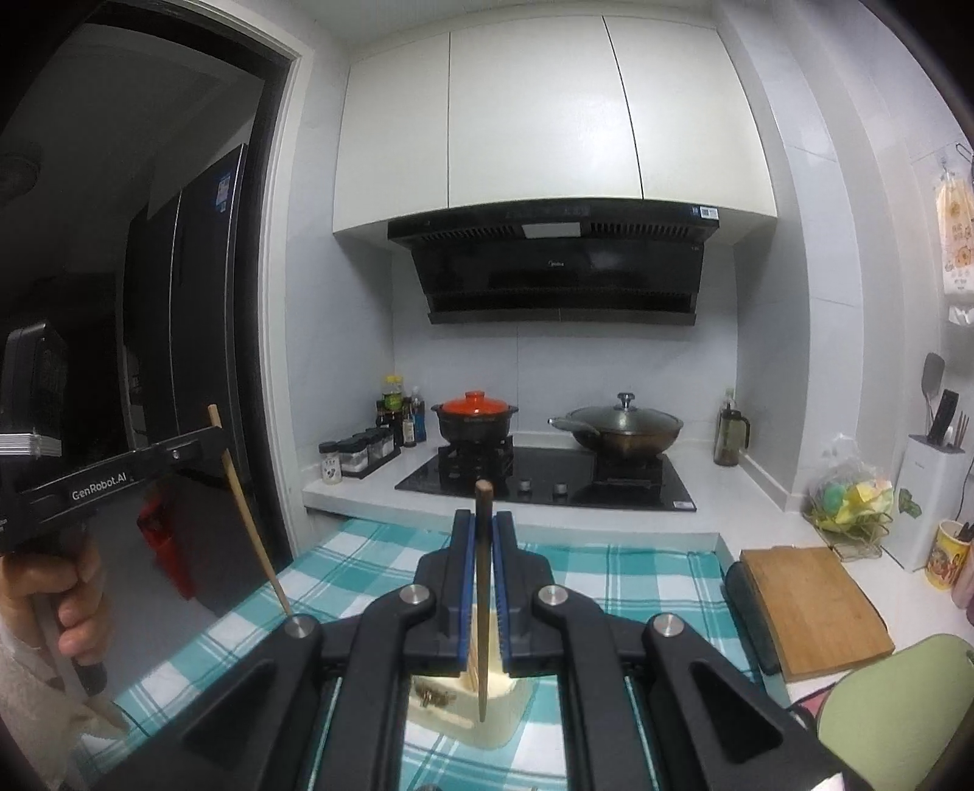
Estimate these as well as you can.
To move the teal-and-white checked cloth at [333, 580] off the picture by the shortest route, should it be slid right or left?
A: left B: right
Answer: A
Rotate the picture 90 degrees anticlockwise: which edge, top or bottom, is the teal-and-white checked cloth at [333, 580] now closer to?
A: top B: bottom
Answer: B
